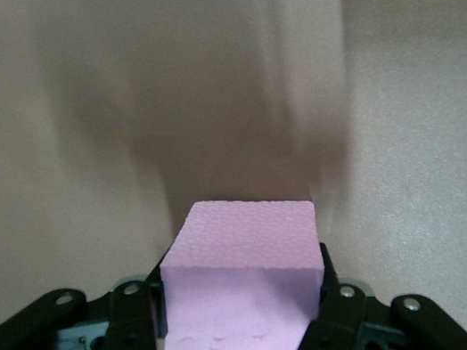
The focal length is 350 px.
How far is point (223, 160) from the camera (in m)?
0.171
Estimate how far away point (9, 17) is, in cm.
16.7
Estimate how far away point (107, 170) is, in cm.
18.1
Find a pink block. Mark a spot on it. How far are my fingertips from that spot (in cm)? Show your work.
Where the fingertips would meet: at (249, 270), depth ≈ 16.4 cm
Pink block: at (243, 264), depth ≈ 11.9 cm
Ahead = object depth - fingertip depth = 11.9 - 16.4 = -4.5 cm
Right of the fingertips ≈ 0.1 cm
Down from the fingertips ≈ -1.9 cm
Distance = √(ahead² + right² + down²) = √((-4.5)² + 0.1² + (-1.9)²) = 4.9 cm
